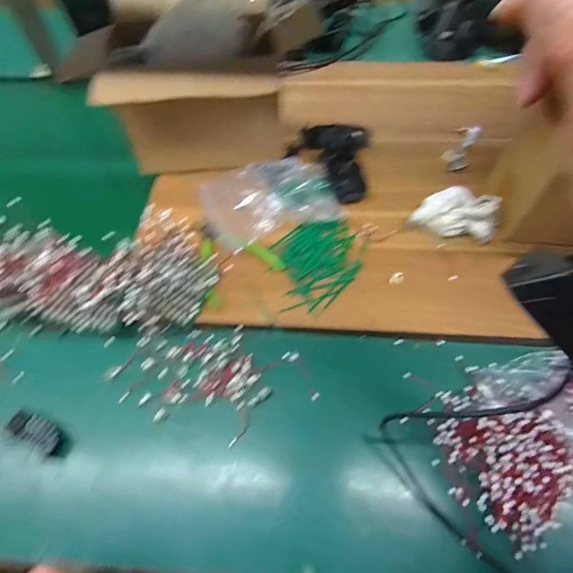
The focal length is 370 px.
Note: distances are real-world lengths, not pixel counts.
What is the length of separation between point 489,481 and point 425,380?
11.7 cm

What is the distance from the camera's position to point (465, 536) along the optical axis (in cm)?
36.7

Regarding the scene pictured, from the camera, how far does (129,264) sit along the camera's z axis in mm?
423

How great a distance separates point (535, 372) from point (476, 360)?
0.07 m

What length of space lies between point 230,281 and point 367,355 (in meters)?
0.21

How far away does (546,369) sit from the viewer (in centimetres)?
43.5

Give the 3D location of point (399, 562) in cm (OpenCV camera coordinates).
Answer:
(11.4, 27.8, 37.0)

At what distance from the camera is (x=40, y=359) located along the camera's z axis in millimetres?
471

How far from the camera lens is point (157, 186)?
1.985 feet

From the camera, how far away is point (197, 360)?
0.46 metres

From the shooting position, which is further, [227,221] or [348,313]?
[227,221]

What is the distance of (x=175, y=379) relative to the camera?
0.45 meters

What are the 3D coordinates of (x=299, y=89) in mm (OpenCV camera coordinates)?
(23, -360, 671)

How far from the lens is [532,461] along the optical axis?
37.2cm

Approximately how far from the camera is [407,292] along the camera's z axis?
481 millimetres

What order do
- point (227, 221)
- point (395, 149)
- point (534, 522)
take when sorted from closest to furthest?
point (534, 522) → point (227, 221) → point (395, 149)

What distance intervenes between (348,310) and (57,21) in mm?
899

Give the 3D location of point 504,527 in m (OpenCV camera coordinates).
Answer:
(0.216, 0.239, 0.364)

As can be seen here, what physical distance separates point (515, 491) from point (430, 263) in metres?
0.27

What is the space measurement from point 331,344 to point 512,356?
0.22m

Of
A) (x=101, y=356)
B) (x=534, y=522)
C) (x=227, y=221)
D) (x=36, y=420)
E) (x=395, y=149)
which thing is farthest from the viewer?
(x=395, y=149)

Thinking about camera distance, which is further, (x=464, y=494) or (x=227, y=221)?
(x=227, y=221)

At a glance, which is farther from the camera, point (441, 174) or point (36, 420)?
point (441, 174)
